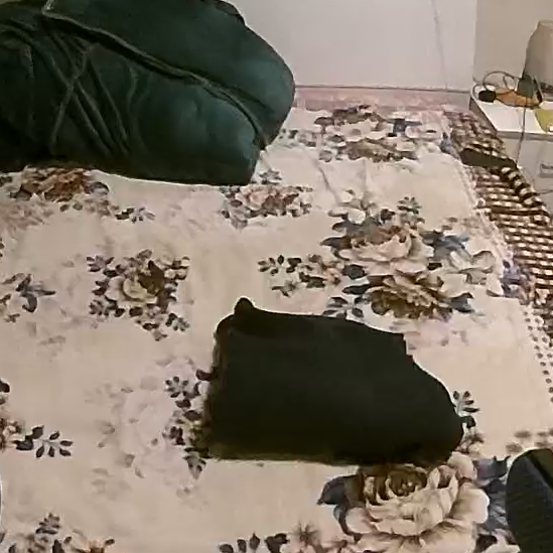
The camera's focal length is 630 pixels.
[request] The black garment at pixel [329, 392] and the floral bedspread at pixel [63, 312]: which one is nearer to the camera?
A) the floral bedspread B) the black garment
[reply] B) the black garment
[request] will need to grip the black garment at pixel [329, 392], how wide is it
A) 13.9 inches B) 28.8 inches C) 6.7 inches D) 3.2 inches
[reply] A) 13.9 inches
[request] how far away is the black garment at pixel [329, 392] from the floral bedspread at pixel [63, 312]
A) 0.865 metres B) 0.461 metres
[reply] B) 0.461 metres
